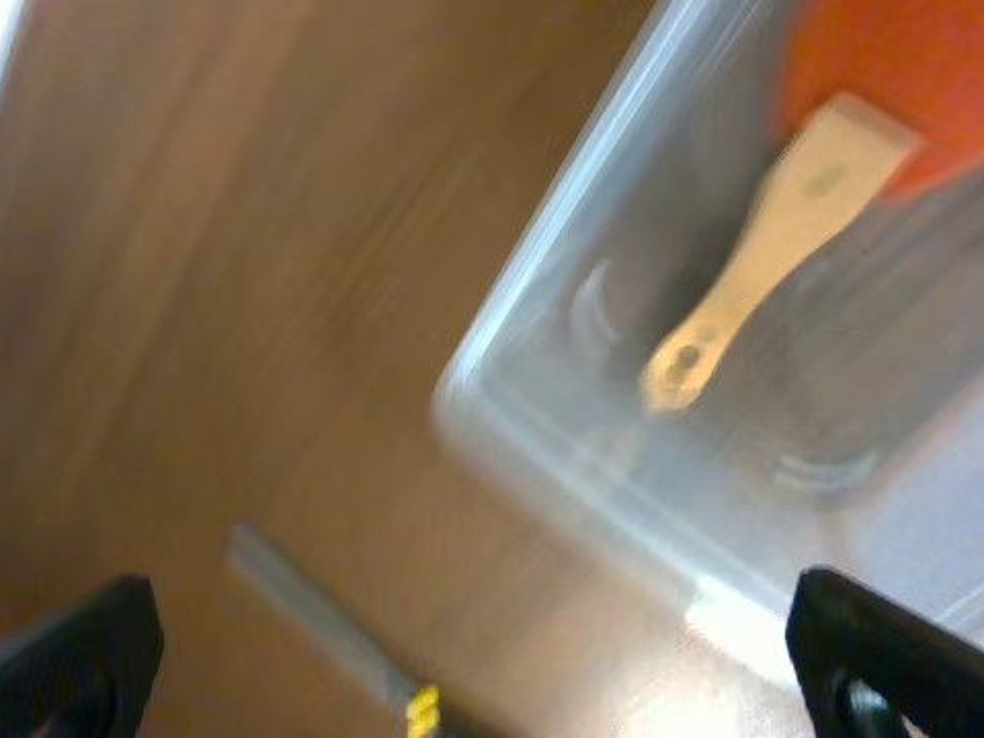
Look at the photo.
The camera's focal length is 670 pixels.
Which side of the wooden handle would you tap to send it toward the middle of the picture, left or right?
[A] right [B] left
A
If you covered the half of the photo that doesn't show the part of the container near <898, 447>, which half would stay visible, left or right?
[A] left [B] right
B
Seen from the camera, would moving leftward make the gripper's sideways miss of the wooden handle worse?
[A] no [B] yes
B
Placing a thin print of this photo face up on a lightbox and looking down, which side would the container near <898, 447> appear on: right or left?
[A] right [B] left
A
